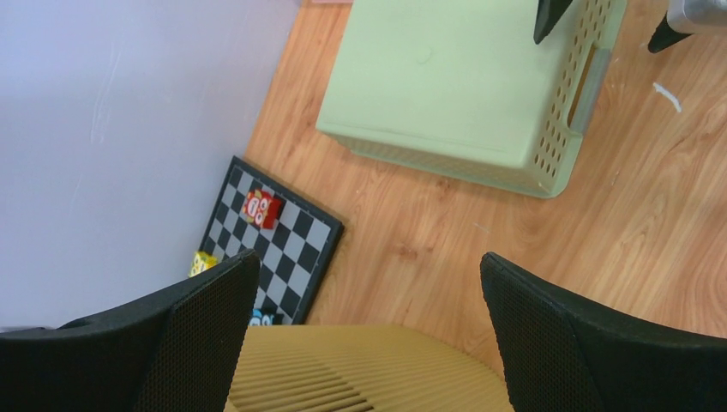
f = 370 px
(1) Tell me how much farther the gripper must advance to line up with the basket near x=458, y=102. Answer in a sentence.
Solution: The fingertips would come level with the basket near x=458, y=102 after a forward move of 21.4 centimetres.
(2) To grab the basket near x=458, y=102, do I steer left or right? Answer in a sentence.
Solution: Relative to the gripper, the basket near x=458, y=102 is on the right.
